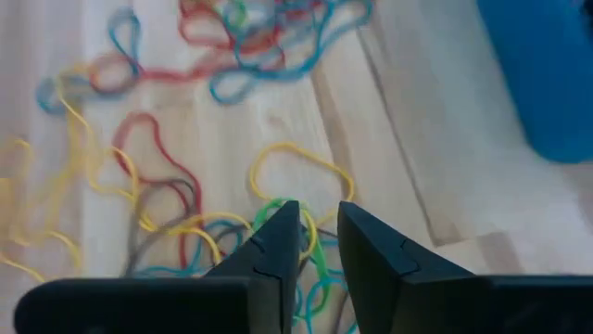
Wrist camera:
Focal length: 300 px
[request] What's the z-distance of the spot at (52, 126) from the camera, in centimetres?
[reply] The camera is separated from the spot at (52, 126) by 23.2cm.
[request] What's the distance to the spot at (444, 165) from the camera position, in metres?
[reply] The estimated depth of the spot at (444, 165) from the camera is 0.192m.
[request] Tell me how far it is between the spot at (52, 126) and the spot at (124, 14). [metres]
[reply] The estimated distance from the spot at (124, 14) to the spot at (52, 126) is 0.112m.
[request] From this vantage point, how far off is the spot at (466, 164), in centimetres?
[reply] From the lens, the spot at (466, 164) is about 19.1cm away.
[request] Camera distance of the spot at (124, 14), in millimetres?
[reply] The camera sees the spot at (124, 14) at a depth of 258mm.
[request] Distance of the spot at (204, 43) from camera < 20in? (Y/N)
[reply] Y
